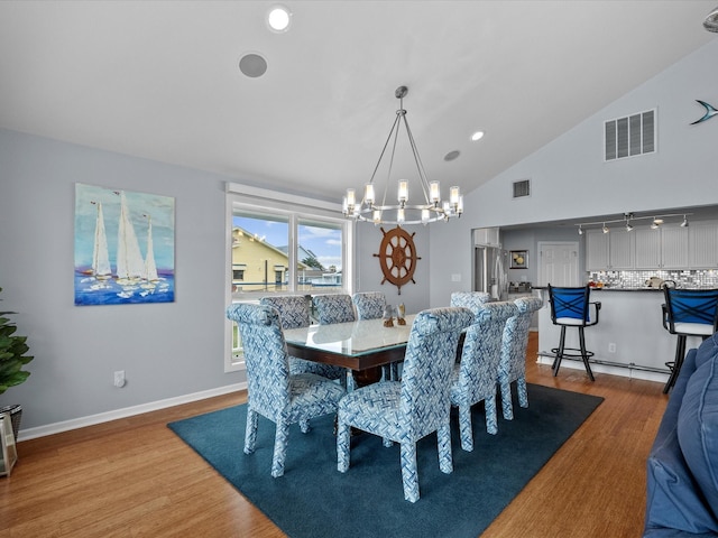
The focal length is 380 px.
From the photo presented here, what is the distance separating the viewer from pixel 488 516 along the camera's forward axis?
6.29ft

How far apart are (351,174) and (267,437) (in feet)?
9.97

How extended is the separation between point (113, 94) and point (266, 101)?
108 centimetres

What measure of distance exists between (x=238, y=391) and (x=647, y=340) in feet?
15.4

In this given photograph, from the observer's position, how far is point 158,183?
3.51 metres

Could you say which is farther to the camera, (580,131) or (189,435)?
(580,131)

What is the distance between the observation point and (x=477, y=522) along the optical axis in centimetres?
186

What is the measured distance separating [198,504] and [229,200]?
2849 mm

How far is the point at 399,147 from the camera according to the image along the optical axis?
4270mm

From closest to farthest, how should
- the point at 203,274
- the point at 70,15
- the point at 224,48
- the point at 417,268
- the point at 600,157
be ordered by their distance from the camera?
the point at 70,15 → the point at 224,48 → the point at 203,274 → the point at 600,157 → the point at 417,268

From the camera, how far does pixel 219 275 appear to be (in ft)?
12.9

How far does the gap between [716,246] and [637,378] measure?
9.92 ft

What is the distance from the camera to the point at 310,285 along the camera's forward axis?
4.91 meters

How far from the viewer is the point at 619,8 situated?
311 centimetres

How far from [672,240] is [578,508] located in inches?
238

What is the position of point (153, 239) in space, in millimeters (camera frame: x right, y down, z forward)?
(-1874, -271, 3434)

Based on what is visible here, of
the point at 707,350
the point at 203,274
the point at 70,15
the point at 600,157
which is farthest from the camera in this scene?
the point at 600,157

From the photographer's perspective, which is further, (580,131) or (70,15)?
(580,131)

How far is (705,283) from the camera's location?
6059 mm

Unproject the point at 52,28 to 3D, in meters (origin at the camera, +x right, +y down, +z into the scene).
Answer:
(-1.79, -1.40, 2.20)

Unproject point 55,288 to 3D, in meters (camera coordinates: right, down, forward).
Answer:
(-2.38, 0.15, 2.96)

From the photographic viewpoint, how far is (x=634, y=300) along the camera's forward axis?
449 centimetres

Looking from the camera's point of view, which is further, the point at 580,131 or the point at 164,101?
the point at 580,131
